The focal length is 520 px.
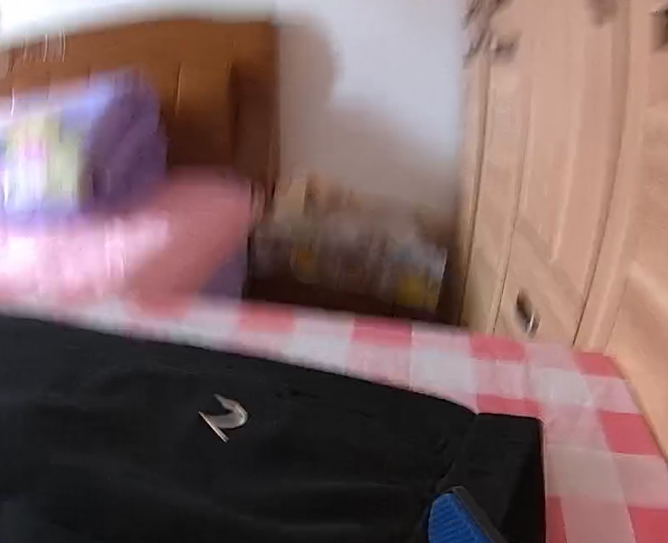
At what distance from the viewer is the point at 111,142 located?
1.240 m

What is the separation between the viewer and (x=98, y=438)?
1.018ft

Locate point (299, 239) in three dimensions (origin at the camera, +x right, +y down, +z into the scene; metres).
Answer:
(-0.096, -0.092, 1.481)

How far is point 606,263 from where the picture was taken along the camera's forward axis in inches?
21.54

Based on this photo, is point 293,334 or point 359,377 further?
point 293,334

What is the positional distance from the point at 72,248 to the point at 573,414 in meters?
1.050

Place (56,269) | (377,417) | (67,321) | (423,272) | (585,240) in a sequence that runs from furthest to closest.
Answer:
(423,272), (56,269), (585,240), (67,321), (377,417)

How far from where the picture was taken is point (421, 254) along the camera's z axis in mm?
1428

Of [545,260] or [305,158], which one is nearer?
[545,260]

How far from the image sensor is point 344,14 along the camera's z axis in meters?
1.613

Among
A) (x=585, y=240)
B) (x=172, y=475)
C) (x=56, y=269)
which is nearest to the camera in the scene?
(x=172, y=475)

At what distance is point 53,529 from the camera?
0.789 feet

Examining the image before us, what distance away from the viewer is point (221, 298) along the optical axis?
1234 mm

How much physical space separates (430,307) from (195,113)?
953 mm

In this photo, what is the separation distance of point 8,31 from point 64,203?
1211 mm

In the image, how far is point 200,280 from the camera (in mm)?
1126

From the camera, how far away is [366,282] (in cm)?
148.1

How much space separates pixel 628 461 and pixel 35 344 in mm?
540

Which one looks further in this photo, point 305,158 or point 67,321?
point 305,158

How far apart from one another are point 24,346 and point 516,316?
791 mm

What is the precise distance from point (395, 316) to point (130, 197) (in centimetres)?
81.9

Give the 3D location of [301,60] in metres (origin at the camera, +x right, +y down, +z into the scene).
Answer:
(-0.081, -0.723, 1.681)

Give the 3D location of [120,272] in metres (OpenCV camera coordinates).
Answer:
(-0.402, -0.004, 0.933)
